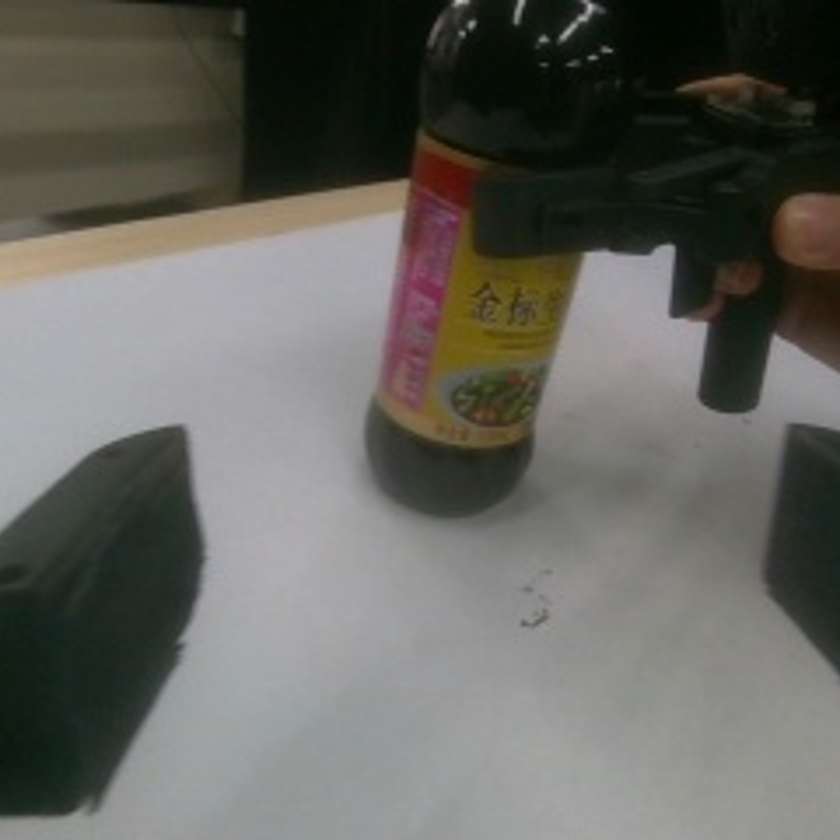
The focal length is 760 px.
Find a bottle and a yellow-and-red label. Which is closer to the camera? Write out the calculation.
Bottle: pixel (519, 71), depth ≈ 20.2 cm
Yellow-and-red label: pixel (477, 306), depth ≈ 23.6 cm
Depths: 20.2 < 23.6
Answer: bottle
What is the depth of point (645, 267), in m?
0.566
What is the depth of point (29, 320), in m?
0.356
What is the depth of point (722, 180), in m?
0.212
